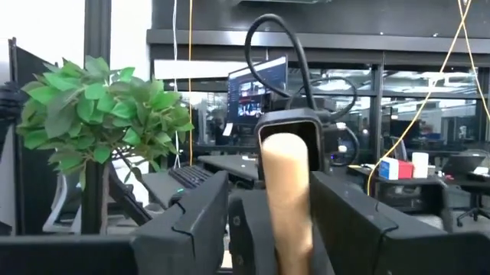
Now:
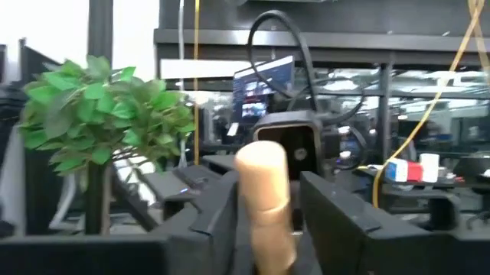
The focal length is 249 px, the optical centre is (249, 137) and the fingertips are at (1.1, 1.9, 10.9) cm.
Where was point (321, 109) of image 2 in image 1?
[318, 108]
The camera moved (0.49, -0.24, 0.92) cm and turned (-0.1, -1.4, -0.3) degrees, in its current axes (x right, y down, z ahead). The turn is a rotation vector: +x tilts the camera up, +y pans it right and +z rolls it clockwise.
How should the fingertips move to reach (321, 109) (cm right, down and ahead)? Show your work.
Match in image 1: (318, 108)
Lens distortion: small
Corrected for the turn = (318, 108) rotated by (0.1, 1.4, 0.3) degrees = (325, 108)
Parallax in x = 325 - 321 = 4 px, too small to triangulate
Estimated depth: about 18.3 cm
Right of the camera = (x - centre x) * depth / focal length = (321 - 249) * 18.3 / 249 = 5.3 cm
Down from the camera = (y - centre y) * depth / focal length = (109 - 137) * 18.3 / 249 = -2.1 cm
From the fingertips = (right, down, depth) - fingertips = (5.3, -2.1, 18.3) - (1.1, 1.9, 10.9) = (4.2, -4.0, 7.4) cm
Would closing now pinch that exact spot? no
